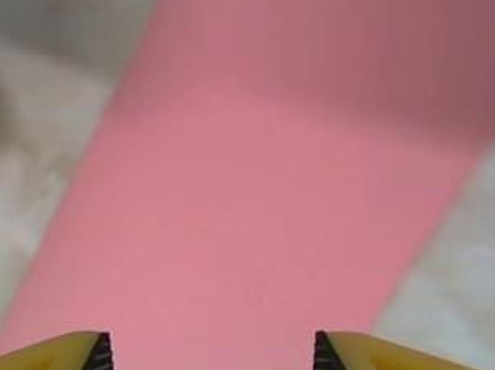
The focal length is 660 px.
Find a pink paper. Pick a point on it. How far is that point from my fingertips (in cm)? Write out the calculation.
Where the fingertips would meet: pixel (214, 363), depth: about 9.3 cm
Pink paper: pixel (355, 24), depth: about 17.0 cm
Ahead = object depth - fingertip depth = 17.0 - 9.3 = 7.7 cm
Right of the fingertips: about 3.7 cm
Down from the fingertips: about -5.9 cm
Total distance = sqrt(ahead^2 + right^2 + down^2) = sqrt(7.7^2 + 3.7^2 + (-5.9)^2) = 10.4 cm
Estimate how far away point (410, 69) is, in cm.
16.3
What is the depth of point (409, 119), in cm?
16.3
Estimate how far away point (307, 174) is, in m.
0.18
